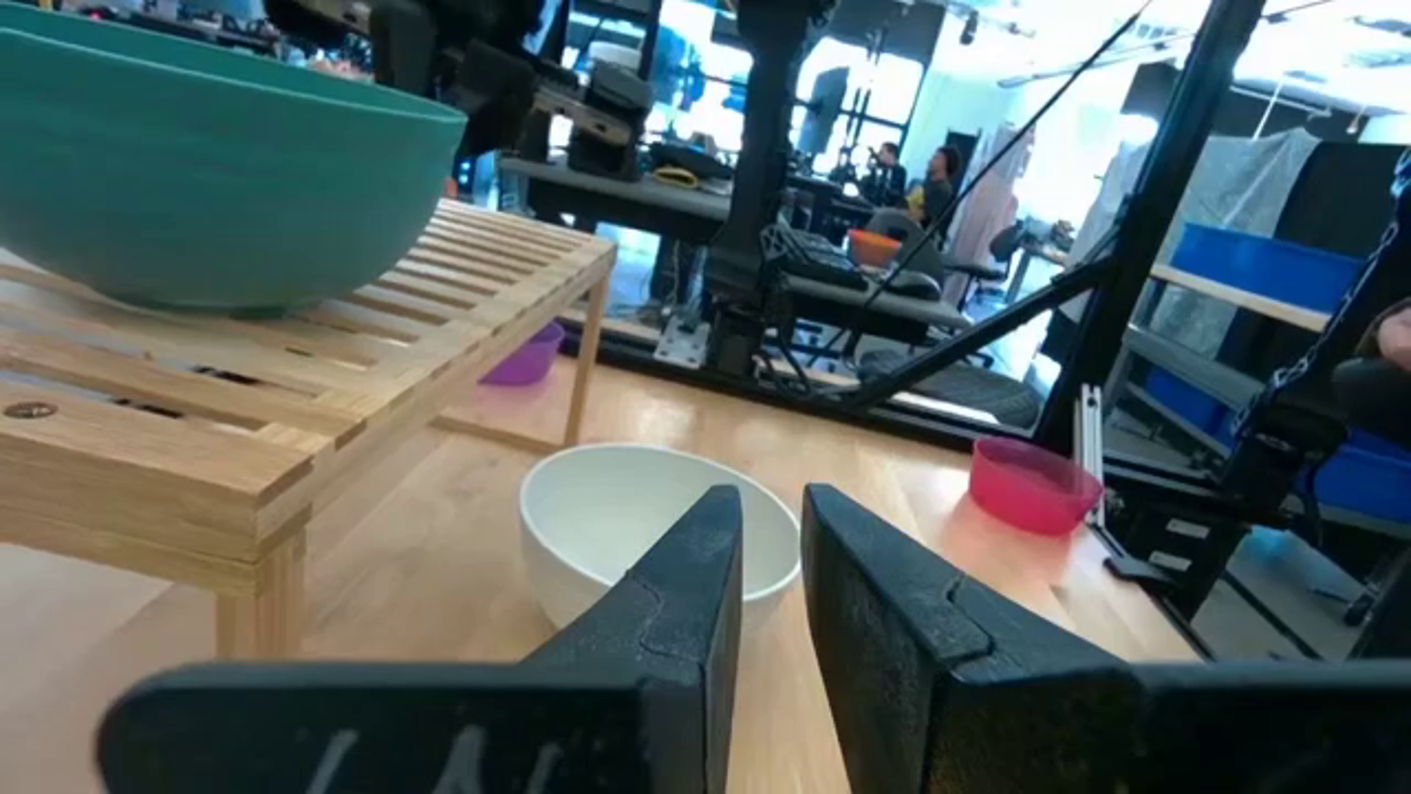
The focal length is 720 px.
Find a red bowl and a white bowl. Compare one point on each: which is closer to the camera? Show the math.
Red bowl: pixel (1030, 499), depth ≈ 61.8 cm
White bowl: pixel (605, 495), depth ≈ 41.2 cm
Compare the depths: 41.2 < 61.8
Closer: white bowl
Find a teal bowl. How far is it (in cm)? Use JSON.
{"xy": [223, 177], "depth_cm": 17.4}
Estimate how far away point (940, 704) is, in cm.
5.9
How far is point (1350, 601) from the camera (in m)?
2.890
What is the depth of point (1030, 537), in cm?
61.4
